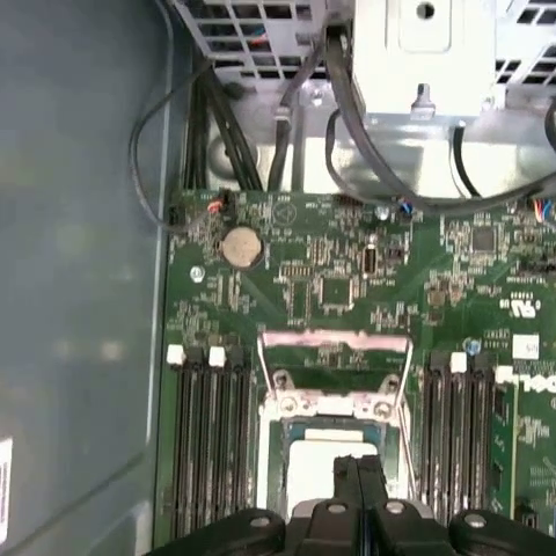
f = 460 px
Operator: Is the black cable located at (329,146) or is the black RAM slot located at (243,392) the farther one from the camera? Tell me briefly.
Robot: The farther one is the black RAM slot.
